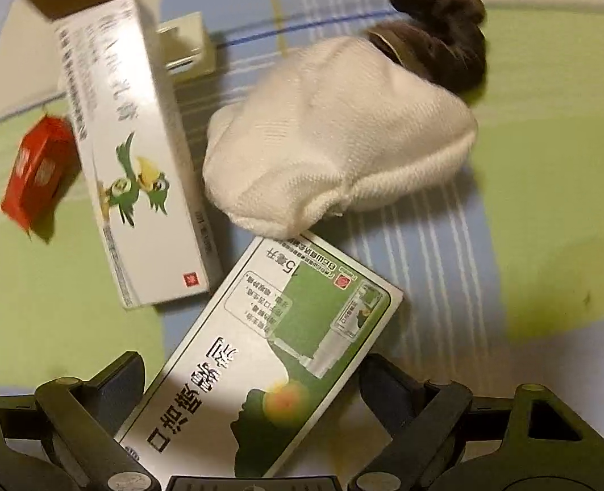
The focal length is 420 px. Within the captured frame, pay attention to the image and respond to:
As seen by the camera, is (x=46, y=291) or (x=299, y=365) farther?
(x=46, y=291)

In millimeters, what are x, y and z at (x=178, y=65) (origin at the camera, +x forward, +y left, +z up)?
(189, 58, 89)

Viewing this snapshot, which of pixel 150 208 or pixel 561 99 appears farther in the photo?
pixel 561 99

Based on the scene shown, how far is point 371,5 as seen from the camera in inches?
8.01

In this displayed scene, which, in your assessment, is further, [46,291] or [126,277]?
[46,291]

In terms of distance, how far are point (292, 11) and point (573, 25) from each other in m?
0.17

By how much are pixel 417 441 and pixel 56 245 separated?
199 millimetres

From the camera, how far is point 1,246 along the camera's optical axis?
201mm

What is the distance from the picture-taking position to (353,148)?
0.13 metres

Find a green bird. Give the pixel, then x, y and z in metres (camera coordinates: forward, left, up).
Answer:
[134, 161], at (0.149, 0.062, 0.032)

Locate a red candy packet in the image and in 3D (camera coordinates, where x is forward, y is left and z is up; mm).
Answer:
(35, 172), at (181, 132, 38)

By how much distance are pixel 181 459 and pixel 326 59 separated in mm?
144

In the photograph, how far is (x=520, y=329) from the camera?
160 millimetres

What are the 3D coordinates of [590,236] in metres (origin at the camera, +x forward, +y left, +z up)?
(0.164, -0.134, 0.005)

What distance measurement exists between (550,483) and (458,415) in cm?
2.9

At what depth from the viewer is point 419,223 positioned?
6.92 inches

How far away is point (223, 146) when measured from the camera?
158mm

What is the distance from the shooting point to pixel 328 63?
131 mm

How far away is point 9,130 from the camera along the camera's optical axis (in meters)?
0.22
